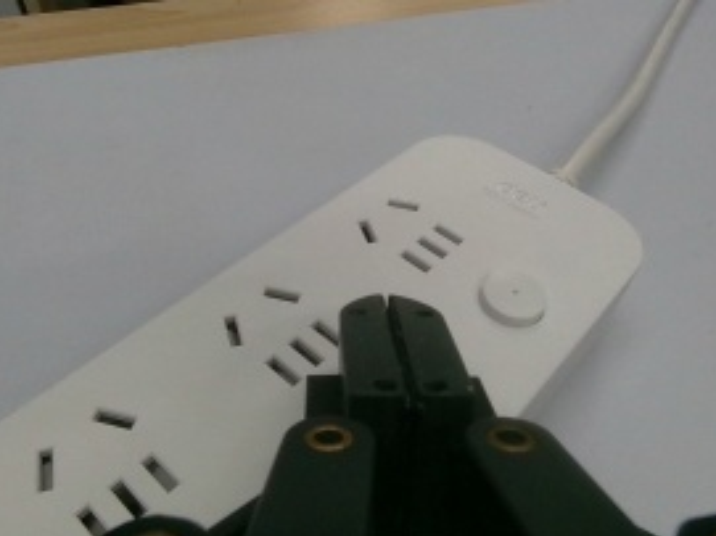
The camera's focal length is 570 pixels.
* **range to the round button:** 12.4 centimetres
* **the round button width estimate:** 1.4 centimetres
